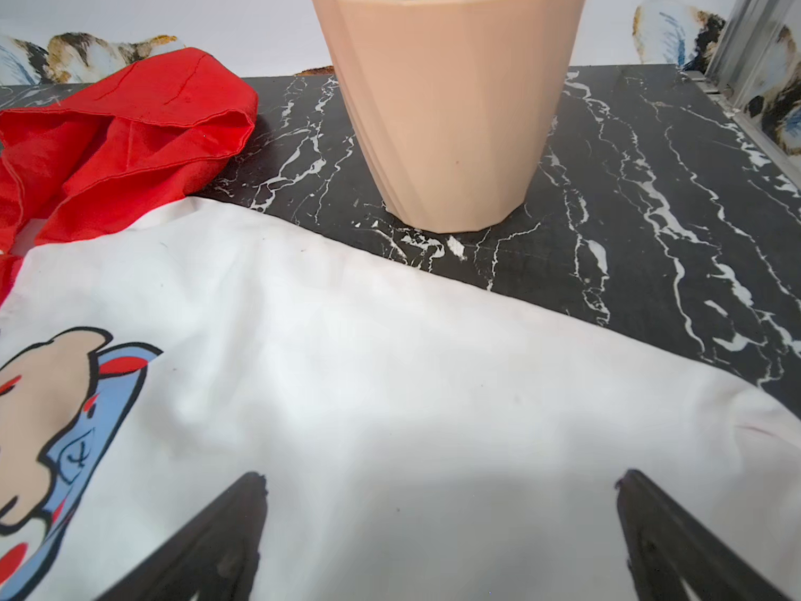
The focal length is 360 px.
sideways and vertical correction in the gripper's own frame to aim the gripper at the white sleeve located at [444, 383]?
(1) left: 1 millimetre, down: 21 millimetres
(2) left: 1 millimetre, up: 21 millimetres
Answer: 1
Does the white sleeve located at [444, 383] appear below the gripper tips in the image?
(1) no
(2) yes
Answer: 1
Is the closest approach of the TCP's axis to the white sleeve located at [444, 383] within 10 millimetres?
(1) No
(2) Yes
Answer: 1
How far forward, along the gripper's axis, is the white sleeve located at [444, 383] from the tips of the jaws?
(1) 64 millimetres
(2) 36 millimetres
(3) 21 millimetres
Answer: 1
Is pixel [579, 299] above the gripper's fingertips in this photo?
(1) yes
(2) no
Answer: 1
